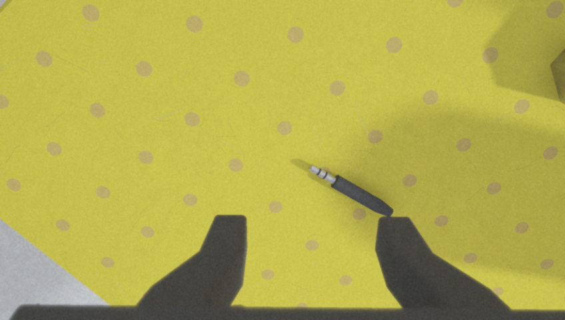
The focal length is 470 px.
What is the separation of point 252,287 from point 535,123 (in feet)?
0.525

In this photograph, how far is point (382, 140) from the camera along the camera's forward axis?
0.213 metres

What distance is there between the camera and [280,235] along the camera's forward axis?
23.4 cm

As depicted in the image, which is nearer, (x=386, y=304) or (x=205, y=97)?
(x=205, y=97)

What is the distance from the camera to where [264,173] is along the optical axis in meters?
0.219

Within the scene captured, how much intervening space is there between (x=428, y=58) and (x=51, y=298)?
126.3cm

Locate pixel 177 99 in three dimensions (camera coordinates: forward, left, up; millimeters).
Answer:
(203, 46, 26)

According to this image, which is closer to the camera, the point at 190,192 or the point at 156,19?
the point at 156,19

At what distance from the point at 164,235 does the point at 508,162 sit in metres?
0.170

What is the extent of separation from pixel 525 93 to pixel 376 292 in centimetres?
12.4

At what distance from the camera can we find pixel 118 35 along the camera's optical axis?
19.1 centimetres

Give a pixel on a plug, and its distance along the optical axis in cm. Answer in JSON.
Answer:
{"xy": [354, 192], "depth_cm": 21.7}

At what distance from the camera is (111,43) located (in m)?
0.193

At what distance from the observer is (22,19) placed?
0.188 m

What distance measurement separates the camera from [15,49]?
19.3 centimetres

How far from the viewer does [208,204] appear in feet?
0.742

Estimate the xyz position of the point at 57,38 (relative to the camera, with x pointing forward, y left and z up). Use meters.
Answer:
(0.191, 0.093, 0.050)

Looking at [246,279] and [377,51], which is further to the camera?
[246,279]
